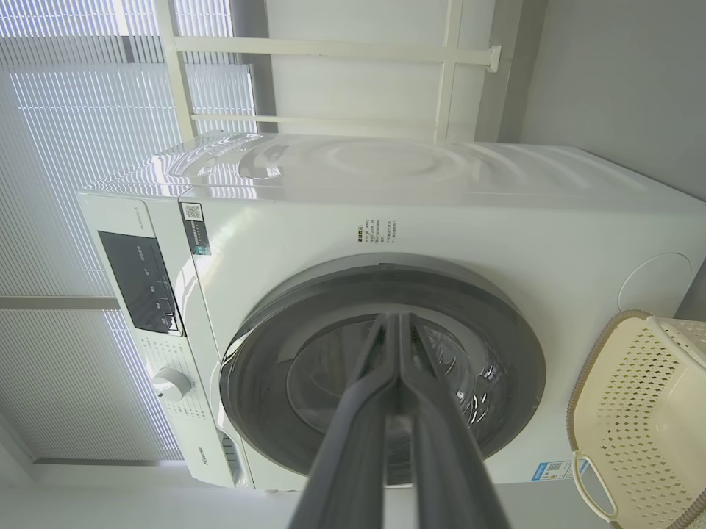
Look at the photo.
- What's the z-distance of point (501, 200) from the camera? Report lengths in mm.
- about 456 mm
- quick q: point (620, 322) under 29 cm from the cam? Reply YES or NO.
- NO
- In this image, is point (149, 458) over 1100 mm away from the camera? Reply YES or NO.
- YES
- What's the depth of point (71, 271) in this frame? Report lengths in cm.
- about 159.8 cm
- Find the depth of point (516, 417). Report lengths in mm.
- about 539 mm
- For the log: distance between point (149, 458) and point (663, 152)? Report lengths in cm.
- about 261.7 cm
